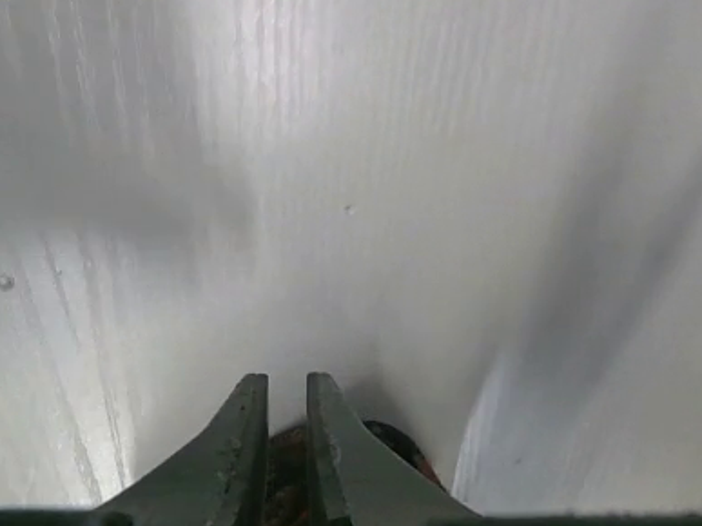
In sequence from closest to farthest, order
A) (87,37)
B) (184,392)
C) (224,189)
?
(87,37) → (224,189) → (184,392)

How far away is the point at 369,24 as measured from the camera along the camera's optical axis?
0.159 m

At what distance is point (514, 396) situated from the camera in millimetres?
264

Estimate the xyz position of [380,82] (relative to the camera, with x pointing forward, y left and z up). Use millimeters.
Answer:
(168, -7, 42)

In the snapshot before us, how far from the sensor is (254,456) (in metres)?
0.103

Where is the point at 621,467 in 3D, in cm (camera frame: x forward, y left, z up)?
(34.0, -12.8, -9.7)

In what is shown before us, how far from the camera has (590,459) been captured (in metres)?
0.321

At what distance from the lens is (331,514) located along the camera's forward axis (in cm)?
7.8

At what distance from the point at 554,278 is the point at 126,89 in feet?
0.503

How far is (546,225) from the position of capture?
222mm

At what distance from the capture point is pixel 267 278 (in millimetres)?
181

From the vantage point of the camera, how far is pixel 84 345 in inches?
6.50

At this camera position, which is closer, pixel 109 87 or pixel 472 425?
pixel 109 87

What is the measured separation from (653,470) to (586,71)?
0.242m

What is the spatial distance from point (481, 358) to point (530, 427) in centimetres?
5.7

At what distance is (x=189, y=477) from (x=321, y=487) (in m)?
0.017

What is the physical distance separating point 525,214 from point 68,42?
5.39 inches

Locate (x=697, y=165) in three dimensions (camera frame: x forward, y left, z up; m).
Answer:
(0.243, -0.114, 0.032)

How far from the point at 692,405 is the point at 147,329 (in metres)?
0.274

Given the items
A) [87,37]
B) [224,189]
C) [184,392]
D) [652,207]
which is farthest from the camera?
[652,207]

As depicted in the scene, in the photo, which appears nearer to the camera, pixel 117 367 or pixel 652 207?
pixel 117 367

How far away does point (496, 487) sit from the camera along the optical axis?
0.965ft
